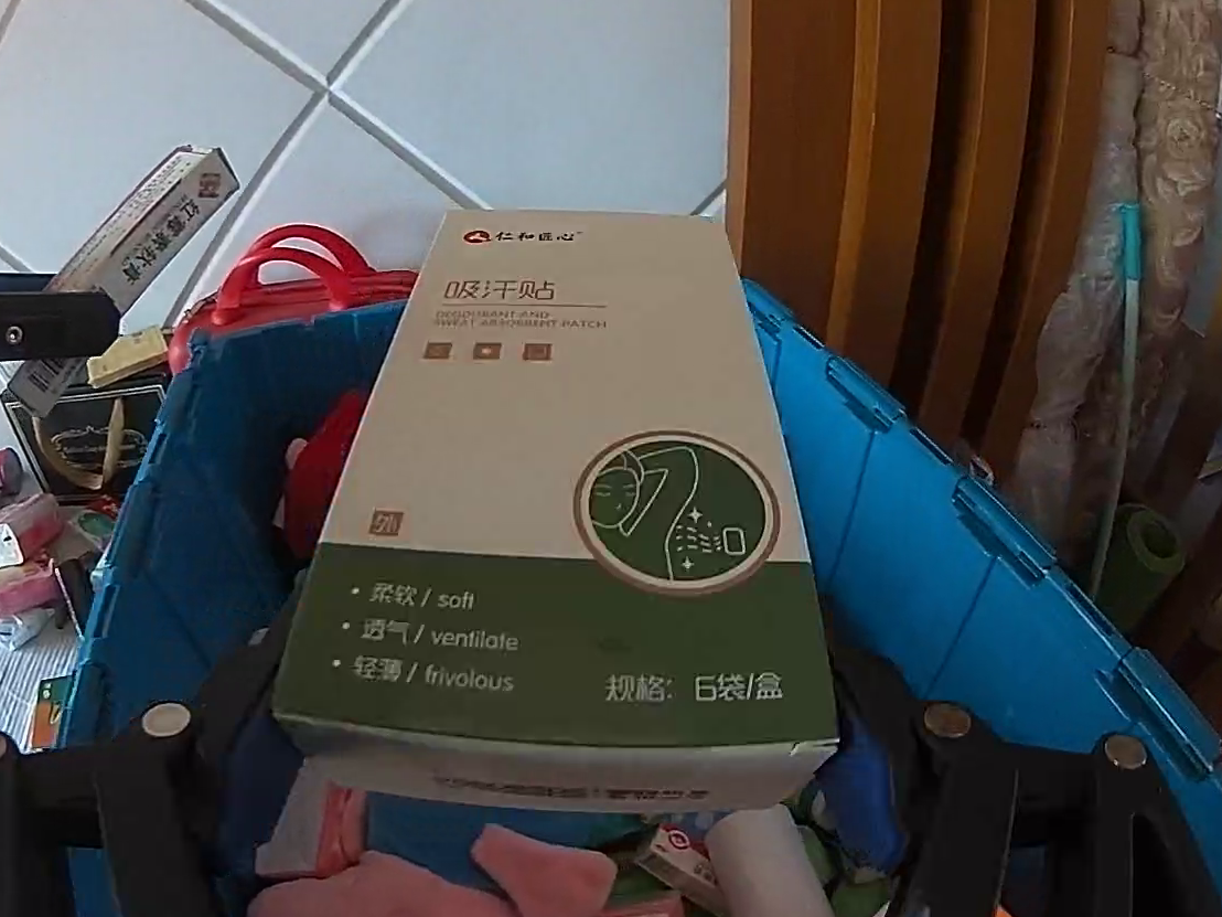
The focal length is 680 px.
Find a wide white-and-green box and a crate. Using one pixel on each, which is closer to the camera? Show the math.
Wide white-and-green box: pixel (565, 498), depth ~ 10.7 cm
Crate: pixel (940, 498), depth ~ 28.8 cm
Comparison: 10.7 < 28.8
Closer: wide white-and-green box
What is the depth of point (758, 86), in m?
0.599
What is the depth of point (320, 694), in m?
0.083
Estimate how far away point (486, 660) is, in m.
0.087
